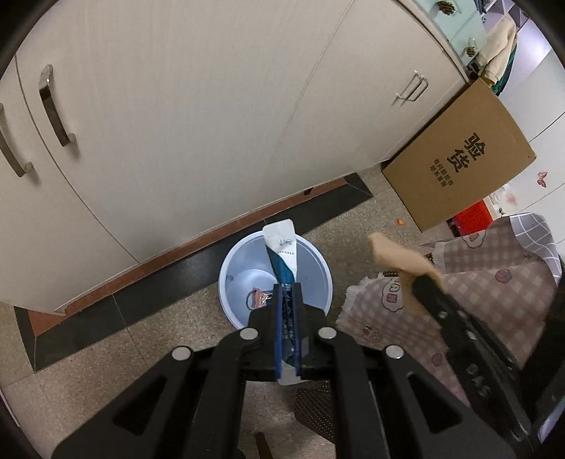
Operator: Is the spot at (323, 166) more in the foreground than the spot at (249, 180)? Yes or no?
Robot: No
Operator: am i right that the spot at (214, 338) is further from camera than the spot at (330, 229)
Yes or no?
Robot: No
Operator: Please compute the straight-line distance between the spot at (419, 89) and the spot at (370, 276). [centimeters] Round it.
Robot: 73 cm
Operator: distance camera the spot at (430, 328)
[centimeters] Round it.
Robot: 26 cm
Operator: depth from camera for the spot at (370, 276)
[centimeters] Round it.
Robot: 84 cm
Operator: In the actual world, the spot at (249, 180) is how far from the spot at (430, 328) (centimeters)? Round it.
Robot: 48 cm
